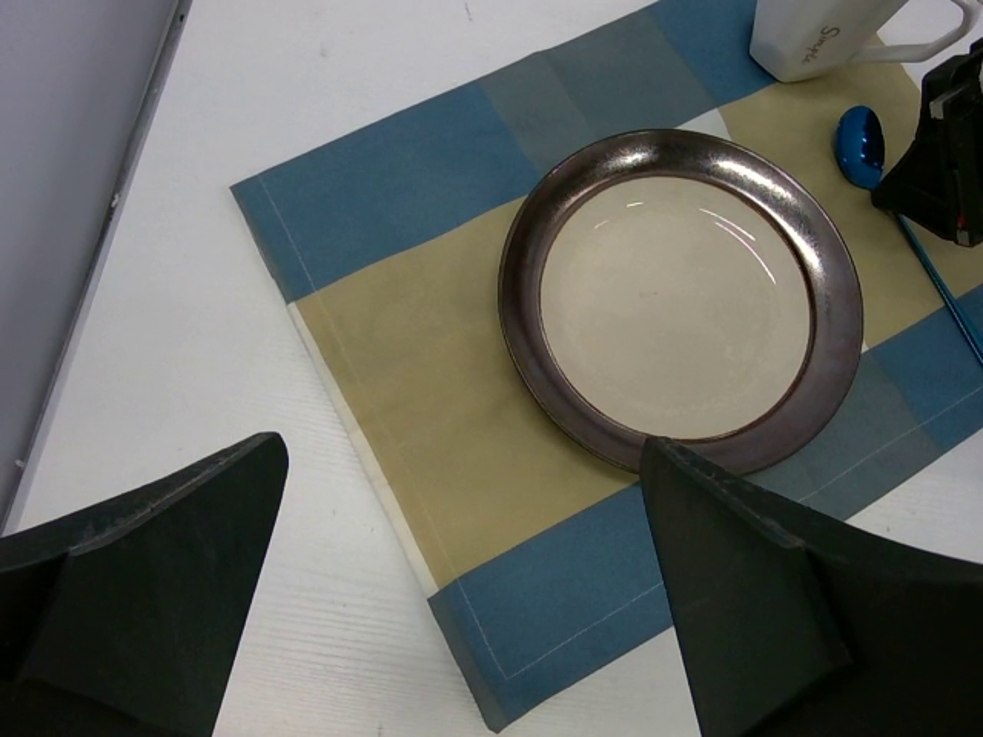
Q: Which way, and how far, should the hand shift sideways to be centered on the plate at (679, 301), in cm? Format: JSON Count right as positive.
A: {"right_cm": 12.7}
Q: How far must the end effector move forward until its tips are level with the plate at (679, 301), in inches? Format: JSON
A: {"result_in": 7.7}
